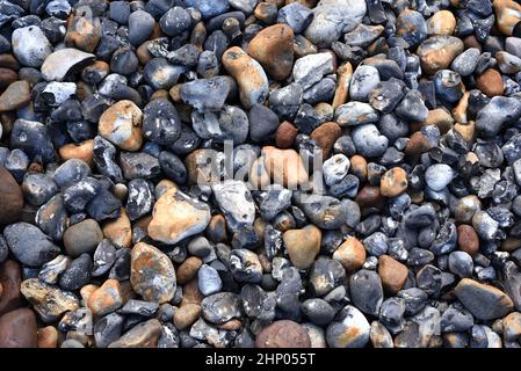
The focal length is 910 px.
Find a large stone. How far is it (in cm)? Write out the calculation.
Location: (152, 274)
Opposite edges: (138, 242), (165, 302)
Span in pixels = √((165 − 138)² + (302 − 242)²) = 66 px
Actual span ≈ 5.4 cm
Distance = focal length × actual span / span in pixels = 910 × 5.4 / 66 = 74.5 cm
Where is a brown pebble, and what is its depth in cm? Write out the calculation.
Location: (274, 50)
Opposite edges: (270, 26), (279, 79)
Span in pixels = √((279 − 270)² + (79 − 26)²) = 54 px
Actual span ≈ 5.0 cm
Distance = focal length × actual span / span in pixels = 910 × 5.0 / 54 = 84.3 cm
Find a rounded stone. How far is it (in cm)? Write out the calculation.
Location: (283, 335)
Opposite edges: (257, 336), (308, 335)
Span in pixels = √((308 − 257)² + (336 − 335)²) = 51 px
Actual span ≈ 4.2 cm
Distance = focal length × actual span / span in pixels = 910 × 4.2 / 51 = 74.9 cm
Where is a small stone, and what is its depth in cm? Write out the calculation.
Location: (246, 75)
Opposite edges: (231, 48), (261, 102)
Span in pixels = √((261 − 231)² + (102 − 48)²) = 62 px
Actual span ≈ 5.7 cm
Distance = focal length × actual span / span in pixels = 910 × 5.7 / 62 = 83.7 cm
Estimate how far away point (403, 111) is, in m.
0.830
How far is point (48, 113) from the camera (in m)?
0.829
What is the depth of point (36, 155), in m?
0.816
